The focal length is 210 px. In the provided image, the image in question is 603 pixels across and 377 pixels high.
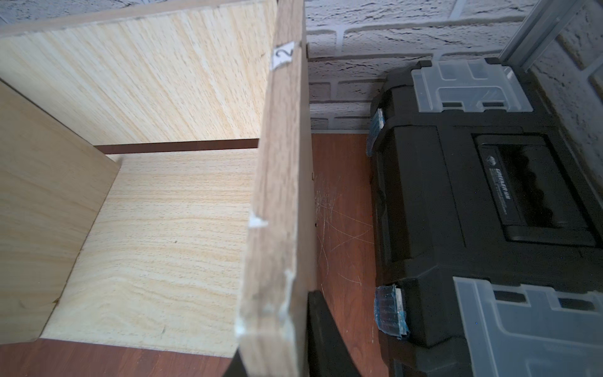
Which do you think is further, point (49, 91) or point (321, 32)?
point (321, 32)

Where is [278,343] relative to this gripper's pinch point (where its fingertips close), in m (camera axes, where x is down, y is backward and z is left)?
(-0.019, 0.049, 0.004)

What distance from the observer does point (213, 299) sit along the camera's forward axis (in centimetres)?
19.3

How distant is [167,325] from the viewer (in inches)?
5.87

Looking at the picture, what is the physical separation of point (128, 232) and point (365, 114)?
463 millimetres

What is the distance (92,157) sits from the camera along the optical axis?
177 mm

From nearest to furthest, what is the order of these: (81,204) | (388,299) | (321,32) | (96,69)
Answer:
(96,69), (81,204), (388,299), (321,32)

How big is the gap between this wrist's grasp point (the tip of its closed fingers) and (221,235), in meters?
0.11

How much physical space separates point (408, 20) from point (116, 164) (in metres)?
0.43

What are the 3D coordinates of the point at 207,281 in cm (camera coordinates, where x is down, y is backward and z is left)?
(8.2, -19.6, 8.1)

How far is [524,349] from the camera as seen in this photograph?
6.45 inches

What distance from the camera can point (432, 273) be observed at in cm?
20.0

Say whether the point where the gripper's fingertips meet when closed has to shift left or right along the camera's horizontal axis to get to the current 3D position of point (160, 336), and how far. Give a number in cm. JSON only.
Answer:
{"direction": "left", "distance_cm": 9.3}

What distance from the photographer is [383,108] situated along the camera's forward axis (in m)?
0.35

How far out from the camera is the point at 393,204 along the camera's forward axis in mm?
276

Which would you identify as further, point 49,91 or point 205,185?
point 205,185

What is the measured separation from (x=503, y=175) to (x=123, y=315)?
0.38 meters

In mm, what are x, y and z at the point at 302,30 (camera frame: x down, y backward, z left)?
(-58, -84, -3)

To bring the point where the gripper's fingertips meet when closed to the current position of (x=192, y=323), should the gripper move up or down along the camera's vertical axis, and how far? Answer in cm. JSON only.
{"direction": "down", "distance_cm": 4.0}

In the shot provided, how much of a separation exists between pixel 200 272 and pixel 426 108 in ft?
1.06

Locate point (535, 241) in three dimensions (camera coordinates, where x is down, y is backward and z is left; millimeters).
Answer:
(48, -197, -224)

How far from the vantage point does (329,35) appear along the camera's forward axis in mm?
351

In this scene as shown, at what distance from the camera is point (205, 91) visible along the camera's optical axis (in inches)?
5.43

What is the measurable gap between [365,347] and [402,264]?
18.0cm

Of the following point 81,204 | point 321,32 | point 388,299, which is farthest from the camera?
point 321,32

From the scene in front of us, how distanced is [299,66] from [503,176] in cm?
27.5

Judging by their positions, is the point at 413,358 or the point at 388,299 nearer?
the point at 413,358
